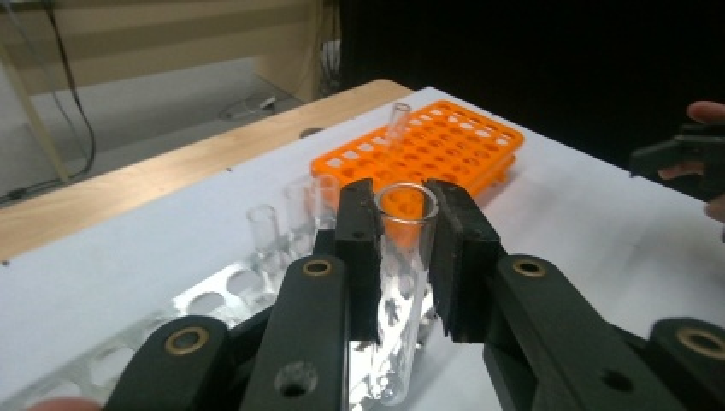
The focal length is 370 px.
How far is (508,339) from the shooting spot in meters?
0.073

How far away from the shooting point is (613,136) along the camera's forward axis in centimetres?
98.9

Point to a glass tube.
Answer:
[399,290]

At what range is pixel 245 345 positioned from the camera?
0.220ft

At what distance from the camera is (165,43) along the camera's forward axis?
1.363 m

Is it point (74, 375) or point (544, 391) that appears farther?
point (74, 375)

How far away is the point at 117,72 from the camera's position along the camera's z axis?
4.277 ft

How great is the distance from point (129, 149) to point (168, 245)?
4.989ft

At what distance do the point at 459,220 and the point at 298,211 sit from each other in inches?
5.74

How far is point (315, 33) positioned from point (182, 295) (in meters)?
1.733

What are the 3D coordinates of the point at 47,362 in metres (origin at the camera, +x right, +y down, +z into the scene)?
(-0.203, 0.101, 0.237)

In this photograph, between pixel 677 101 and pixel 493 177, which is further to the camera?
pixel 677 101

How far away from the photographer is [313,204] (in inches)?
9.04

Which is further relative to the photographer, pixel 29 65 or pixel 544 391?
pixel 29 65

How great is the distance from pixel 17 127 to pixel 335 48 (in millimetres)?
1475

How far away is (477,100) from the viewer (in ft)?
4.106

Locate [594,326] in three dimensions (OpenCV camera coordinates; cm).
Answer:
(3.6, 1.9, 5.7)

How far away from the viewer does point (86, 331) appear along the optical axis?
10.05 inches
